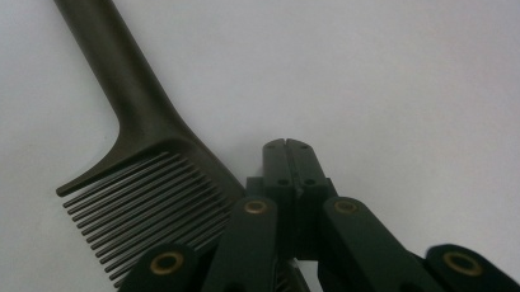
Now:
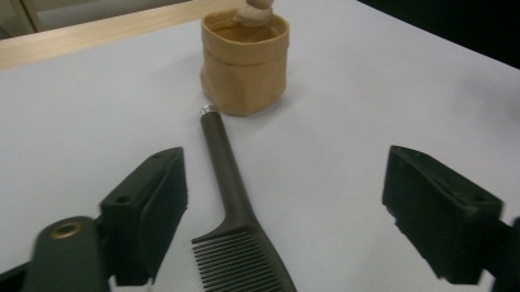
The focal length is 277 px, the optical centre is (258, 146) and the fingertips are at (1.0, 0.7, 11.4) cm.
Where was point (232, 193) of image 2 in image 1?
[126, 85]
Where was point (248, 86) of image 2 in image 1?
out of view
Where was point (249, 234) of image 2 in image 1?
[175, 153]
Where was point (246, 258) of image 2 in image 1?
[177, 196]
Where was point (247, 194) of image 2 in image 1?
[158, 81]
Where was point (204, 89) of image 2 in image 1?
out of view
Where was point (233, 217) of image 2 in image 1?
[137, 130]
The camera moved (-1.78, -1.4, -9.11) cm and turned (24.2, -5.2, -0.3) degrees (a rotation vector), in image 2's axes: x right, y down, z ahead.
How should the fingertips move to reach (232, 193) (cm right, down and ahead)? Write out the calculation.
Same point in image 1: (126, 85)
Lens distortion: small
Corrected for the turn = (126, 85) rotated by (-24.2, 5.2, 0.3) degrees = (156, 203)
Parallax in x = 156 − 232 = -76 px
Pixels from centre = 156 − 258 = -102 px
Depth = (focal length × move right − pixels from centre × move ahead) ÷ parallax = (277 × (-1.78) − (-102) × (-9.11)) ÷ (-76) = (-493.06 − 929.22) ÷ (-76) = -1422.28 ÷ (-76) = 18.7 cm
Right of the camera = (x − centre x) × depth ÷ focal length = (232 − 258) × 18.7 ÷ 277 = -1.8 cm
Down from the camera = (y − centre y) × depth ÷ focal length = (193 − 146) × 18.7 ÷ 277 = 3.2 cm
Offset = (right, down, depth) − fingertips = (-1.8, 3.2, 18.7) − (1.0, 0.7, 11.4) = (-2.8, 2.5, 7.3) cm
Would closing now pinch that exact spot? no
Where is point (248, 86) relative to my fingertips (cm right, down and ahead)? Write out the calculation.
Same point in image 1: out of view, so can't triangulate
Depth ≈ 24.0 cm
Right of the camera = (x − centre x) × depth ÷ focal length = (248 − 258) × 24.0 ÷ 277 = -0.9 cm
Down from the camera = (y − centre y) × depth ÷ focal length = (86 − 146) × 24.0 ÷ 277 = -5.2 cm
Offset = (right, down, depth) − fingertips = (-0.9, -5.2, 24.0) − (1.0, 0.7, 11.4) = (-1.9, -5.9, 12.6) cm
Would closing now pinch that exact spot? no
